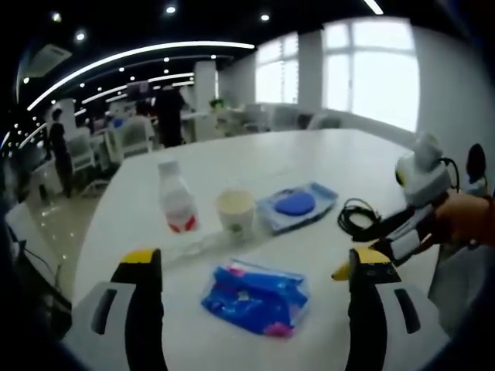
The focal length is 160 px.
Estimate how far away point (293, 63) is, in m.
2.75
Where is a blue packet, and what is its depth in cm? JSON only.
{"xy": [255, 297], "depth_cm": 17.8}
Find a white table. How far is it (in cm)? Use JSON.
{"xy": [309, 255], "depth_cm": 26.0}
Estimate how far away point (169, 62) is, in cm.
392.8
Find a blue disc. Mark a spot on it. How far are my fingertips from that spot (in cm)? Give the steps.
Where the fingertips would meet: pixel (250, 244), depth ≈ 12.4 cm
Blue disc: pixel (298, 205), depth ≈ 37.7 cm
Forward = object depth − fingertip depth = 37.7 − 12.4 = 25.3 cm
Right of the fingertips ≈ 10.7 cm
Down from the fingertips ≈ 0.6 cm
Distance = √(forward² + right² + down²) = √(25.3² + 10.7² + 0.6²) = 27.5 cm
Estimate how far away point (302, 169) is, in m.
0.59
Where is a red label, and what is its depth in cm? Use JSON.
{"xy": [182, 224], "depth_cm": 22.2}
